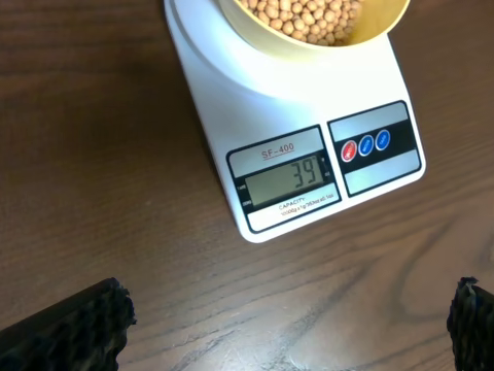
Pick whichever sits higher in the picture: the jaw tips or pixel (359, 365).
the jaw tips

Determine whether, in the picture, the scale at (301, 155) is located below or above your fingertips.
above

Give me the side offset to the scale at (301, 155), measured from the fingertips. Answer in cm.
0.6 cm to the right

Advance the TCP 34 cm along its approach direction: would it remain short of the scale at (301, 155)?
no

